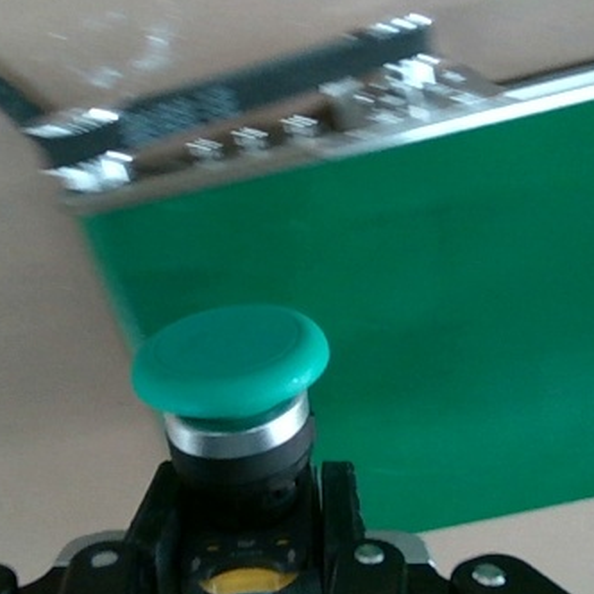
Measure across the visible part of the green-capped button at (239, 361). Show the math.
Physical size ~ 3.6 cm
Opposite edges: (135, 361), (326, 361)
Size in the image = 326 - 135 = 191 px
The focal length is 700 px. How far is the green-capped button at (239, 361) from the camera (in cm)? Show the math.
Distance from the camera = focal length * physical size / size in the image = 700 * 3.6 / 191 = 13.2 cm
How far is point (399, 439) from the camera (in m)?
0.237
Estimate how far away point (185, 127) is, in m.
0.205
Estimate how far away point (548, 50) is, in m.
0.258
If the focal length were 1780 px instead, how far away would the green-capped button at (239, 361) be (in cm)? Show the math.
Distance from the camera = focal length * physical size / size in the image = 1780 * 3.6 / 191 = 33.5 cm
